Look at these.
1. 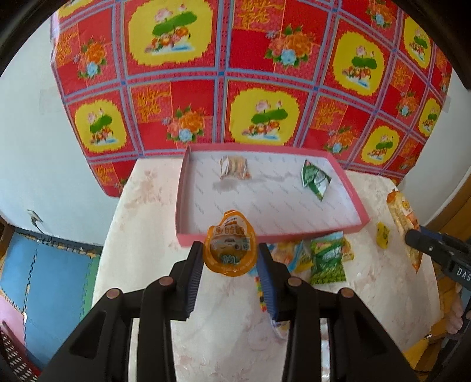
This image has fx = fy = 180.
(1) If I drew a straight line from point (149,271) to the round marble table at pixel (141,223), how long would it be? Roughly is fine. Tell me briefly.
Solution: Approximately 69 mm.
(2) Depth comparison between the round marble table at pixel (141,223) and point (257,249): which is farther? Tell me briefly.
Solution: I think the round marble table at pixel (141,223).
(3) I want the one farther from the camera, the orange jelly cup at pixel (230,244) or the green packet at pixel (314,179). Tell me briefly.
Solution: Farther: the green packet
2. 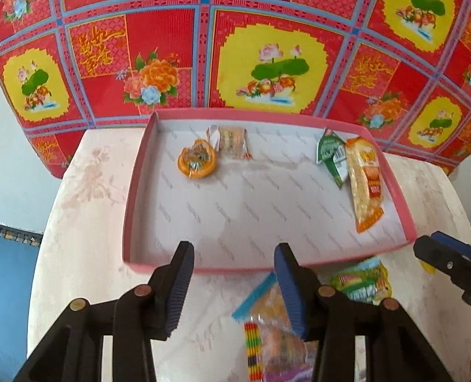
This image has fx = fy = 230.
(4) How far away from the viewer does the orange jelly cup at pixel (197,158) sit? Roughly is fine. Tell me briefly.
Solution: About 212 mm from the camera.
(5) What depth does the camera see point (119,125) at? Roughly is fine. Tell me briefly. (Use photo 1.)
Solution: 251 mm.
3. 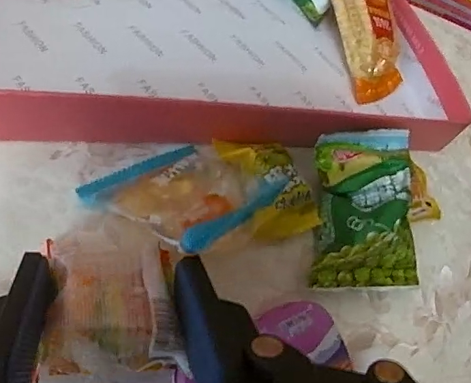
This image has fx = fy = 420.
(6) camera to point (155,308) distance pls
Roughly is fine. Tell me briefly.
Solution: Estimated at 109 mm.
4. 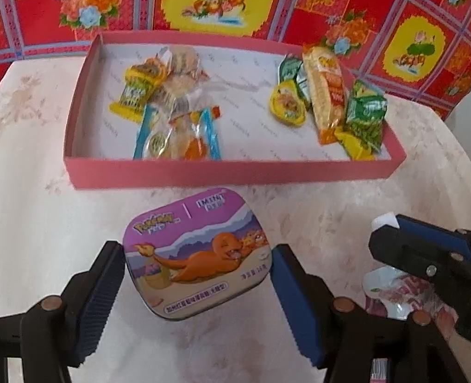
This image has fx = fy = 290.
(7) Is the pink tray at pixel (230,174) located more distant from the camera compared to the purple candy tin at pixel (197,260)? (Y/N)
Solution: Y
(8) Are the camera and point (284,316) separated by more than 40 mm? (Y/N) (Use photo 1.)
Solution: Y
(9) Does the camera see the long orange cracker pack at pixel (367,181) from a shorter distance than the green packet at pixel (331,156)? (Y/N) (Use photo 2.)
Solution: Y
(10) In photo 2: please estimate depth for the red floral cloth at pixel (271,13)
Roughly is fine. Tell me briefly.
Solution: That's 153 mm.
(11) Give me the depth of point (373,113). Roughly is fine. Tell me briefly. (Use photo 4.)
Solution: It's 238 mm away.
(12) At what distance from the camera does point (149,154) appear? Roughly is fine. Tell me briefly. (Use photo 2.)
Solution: 220 mm from the camera.
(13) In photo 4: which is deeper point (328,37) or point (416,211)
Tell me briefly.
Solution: Point (328,37), by depth.
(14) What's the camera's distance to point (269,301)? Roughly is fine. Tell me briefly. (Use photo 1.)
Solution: That's 76 mm.
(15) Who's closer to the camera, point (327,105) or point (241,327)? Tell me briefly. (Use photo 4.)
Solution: Point (241,327).
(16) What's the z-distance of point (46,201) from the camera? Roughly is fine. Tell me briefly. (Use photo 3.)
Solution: Close to 133 mm.
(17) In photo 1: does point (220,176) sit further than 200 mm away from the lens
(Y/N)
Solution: Y
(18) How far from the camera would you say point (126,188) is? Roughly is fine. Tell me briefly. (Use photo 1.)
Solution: 260 mm.
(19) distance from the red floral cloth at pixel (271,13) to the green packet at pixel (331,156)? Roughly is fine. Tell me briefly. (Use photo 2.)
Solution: approx 165 mm
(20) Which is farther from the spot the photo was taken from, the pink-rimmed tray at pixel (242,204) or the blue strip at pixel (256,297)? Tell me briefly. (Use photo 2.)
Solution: It's the pink-rimmed tray.
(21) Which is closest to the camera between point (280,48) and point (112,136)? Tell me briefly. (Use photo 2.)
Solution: That would be point (280,48).
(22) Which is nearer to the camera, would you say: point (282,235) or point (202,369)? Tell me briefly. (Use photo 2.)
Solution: Looks like point (202,369).
